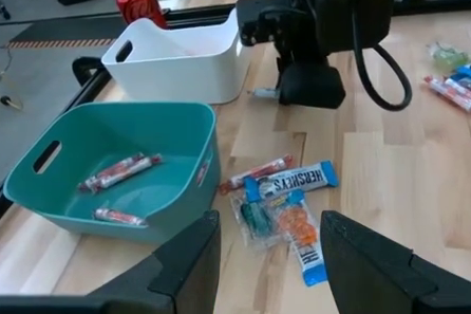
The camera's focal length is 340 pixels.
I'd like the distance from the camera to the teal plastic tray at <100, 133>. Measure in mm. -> 428 mm
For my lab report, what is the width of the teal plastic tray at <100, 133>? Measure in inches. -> 8.4 in
